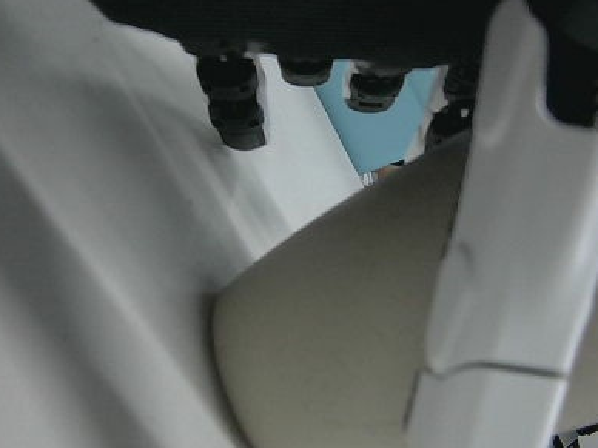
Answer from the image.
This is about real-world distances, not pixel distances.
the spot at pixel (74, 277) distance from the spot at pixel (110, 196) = 3.1cm
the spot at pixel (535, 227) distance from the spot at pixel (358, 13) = 3.4cm
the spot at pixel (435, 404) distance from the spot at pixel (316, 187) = 30.2cm
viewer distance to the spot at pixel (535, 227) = 7.7cm
